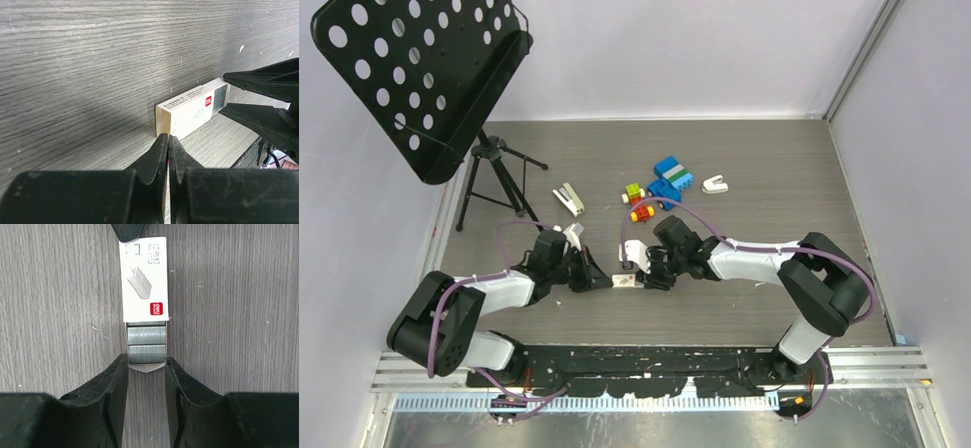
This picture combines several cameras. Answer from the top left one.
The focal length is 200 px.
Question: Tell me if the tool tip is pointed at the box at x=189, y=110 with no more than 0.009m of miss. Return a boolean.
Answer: False

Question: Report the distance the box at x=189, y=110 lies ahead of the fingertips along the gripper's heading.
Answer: Approximately 1.8cm.

